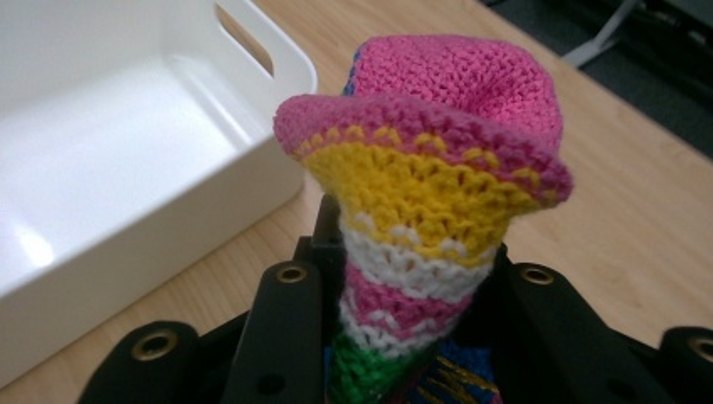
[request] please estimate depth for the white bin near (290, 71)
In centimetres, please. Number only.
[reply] 22.3
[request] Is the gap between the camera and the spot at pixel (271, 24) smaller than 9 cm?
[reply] nope
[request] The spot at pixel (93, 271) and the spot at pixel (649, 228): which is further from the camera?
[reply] spot at pixel (649, 228)
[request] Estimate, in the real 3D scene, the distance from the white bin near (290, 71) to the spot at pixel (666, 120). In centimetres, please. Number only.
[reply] 183.3
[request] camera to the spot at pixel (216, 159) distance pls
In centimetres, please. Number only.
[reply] 27.3
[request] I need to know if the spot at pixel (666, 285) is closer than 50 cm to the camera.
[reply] yep
